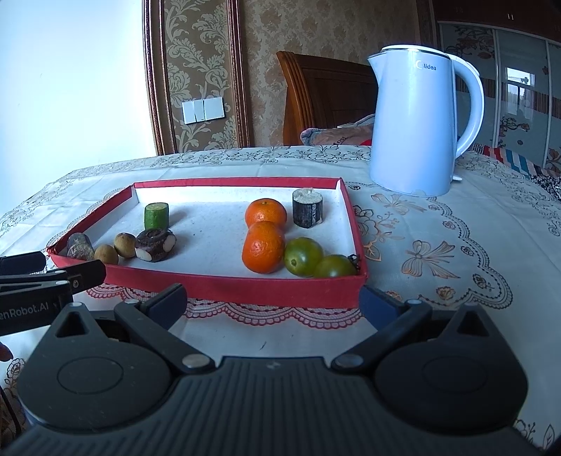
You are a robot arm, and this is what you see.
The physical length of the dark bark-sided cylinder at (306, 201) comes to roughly 5 cm.
